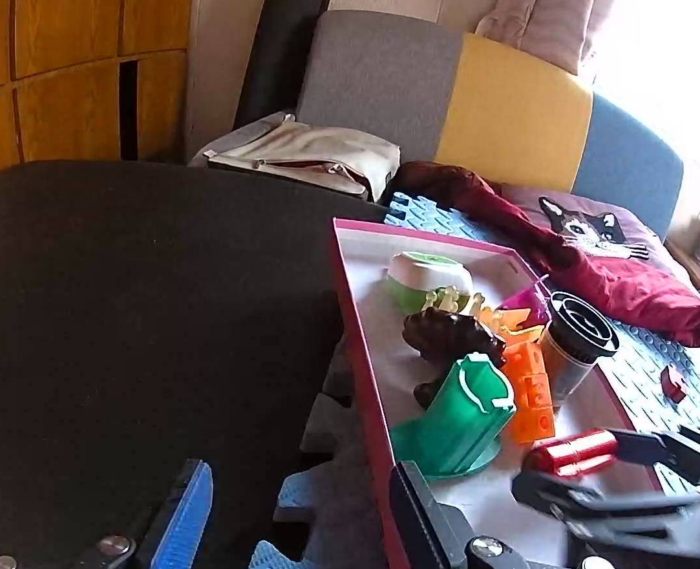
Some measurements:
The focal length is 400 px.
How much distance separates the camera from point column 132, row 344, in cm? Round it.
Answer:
It's about 23 cm away.
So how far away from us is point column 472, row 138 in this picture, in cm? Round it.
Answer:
I'd estimate 95 cm.
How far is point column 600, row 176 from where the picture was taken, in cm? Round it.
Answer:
About 91 cm.
